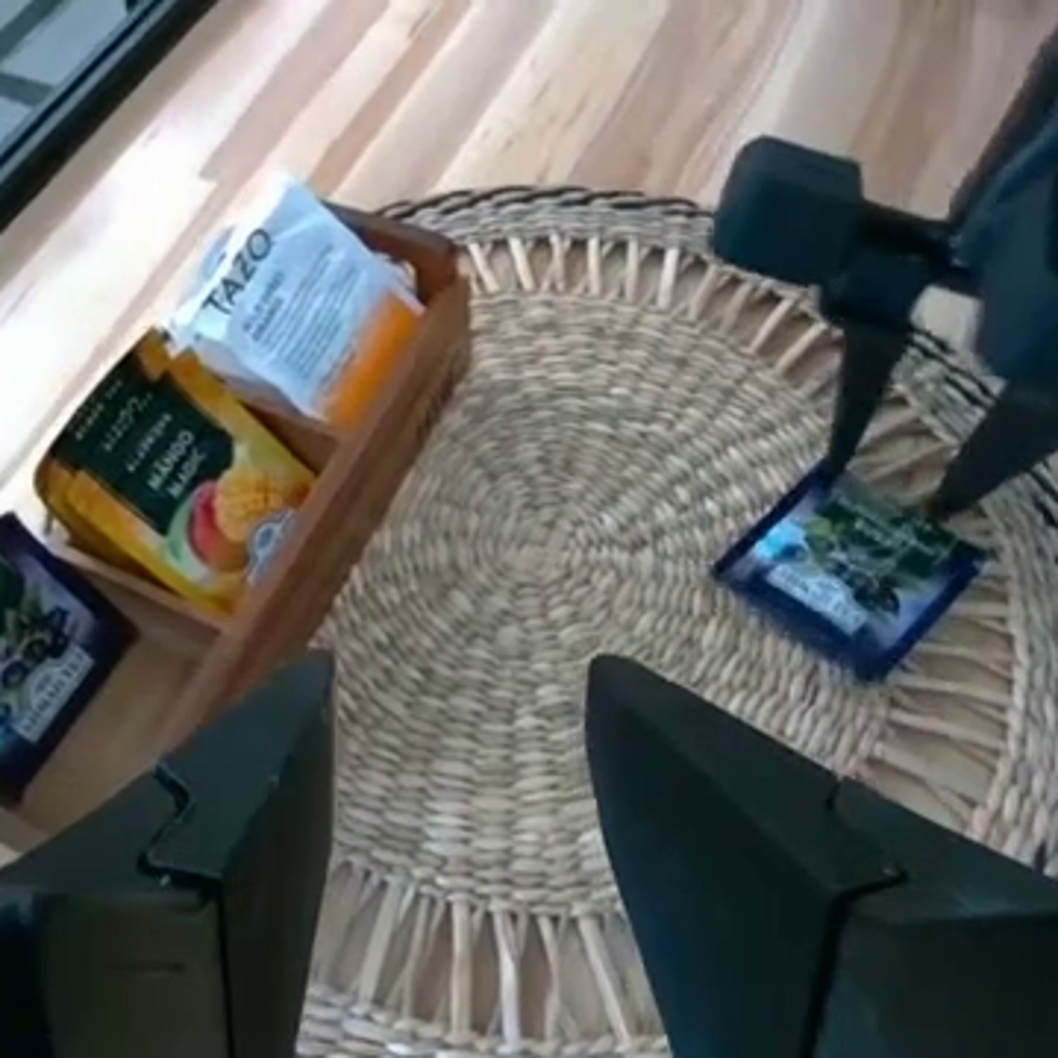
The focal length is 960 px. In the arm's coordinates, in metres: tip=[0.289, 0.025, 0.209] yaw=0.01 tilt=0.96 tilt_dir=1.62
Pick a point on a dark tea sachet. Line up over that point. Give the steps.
Dark tea sachet: at (844, 568)
Going straight down, the gripper lands at: (465, 996)
Gap right in the picture ≈ 0.132 m
Gap up in the picture ≈ 0.127 m
Picture right, in the arm's axes = (cos(yaw), sin(yaw)) = (cos(0.01), sin(0.01)) = (1.000, 0.010)
Picture up, in the arm's axes = (-sin(yaw), cos(yaw)) = (-0.010, 1.000)
Move = gap right × picture right + gap up × picture up = 0.132 × (1.000, 0.010) + 0.127 × (-0.010, 1.000) = (0.131, 0.128) m
Target = tip + move = (0.289, 0.025) + (0.131, 0.128) = (0.420, 0.153) m
Length of the move = √(0.131² + 0.128²) = 0.183 m
Lined up already (within 0.02 m)? 0.183 ≥ 0.02, so no
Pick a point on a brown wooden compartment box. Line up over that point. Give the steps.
Brown wooden compartment box: at (154, 680)
Going straight down, the gripper lands at: (465, 996)
Gap right in the picture ≈ -0.097 m
Gap up in the picture ≈ 0.091 m
Picture right, in the arm's axes = (cos(yaw), sin(yaw)) = (cos(0.01), sin(0.01)) = (1.000, 0.010)
Picture up, in the arm's axes = (-sin(yaw), cos(yaw)) = (-0.010, 1.000)
Move = gap right × picture right + gap up × picture up = -0.097 × (1.000, 0.010) + 0.091 × (-0.010, 1.000) = (-0.098, 0.090) m
Target = tip + move = (0.289, 0.025) + (-0.098, 0.090) = (0.191, 0.115) m
Length of the move = √((-0.098)² + 0.090²) = 0.133 m
Lined up already (within 0.02 m)? 0.133 ≥ 0.02, so no
